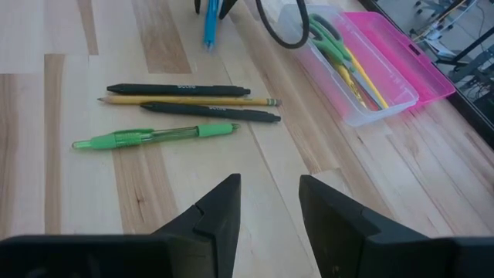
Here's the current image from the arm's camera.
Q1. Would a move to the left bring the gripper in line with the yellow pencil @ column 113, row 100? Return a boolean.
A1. true

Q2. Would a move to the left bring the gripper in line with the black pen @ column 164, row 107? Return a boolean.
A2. true

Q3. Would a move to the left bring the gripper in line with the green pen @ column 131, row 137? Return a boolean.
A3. true

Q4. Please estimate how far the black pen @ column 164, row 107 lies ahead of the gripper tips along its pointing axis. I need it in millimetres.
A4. 138

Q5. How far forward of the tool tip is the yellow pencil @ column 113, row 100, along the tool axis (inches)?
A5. 5.1

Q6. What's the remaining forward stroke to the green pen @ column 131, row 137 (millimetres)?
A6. 99

